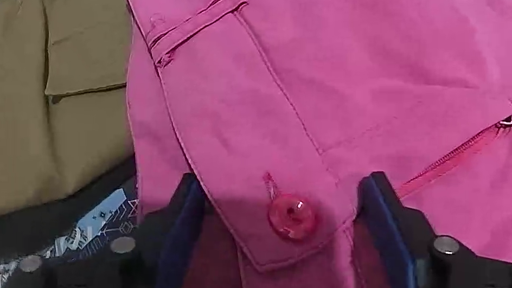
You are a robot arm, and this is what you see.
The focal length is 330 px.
To grab the dark garment at pixel (x=22, y=232), should the gripper move toward the left or right side of the image?
Options: right | left
left
Would the dark garment at pixel (x=22, y=232) have to move rightward in the picture to reach its centre?
Options: yes | no
yes
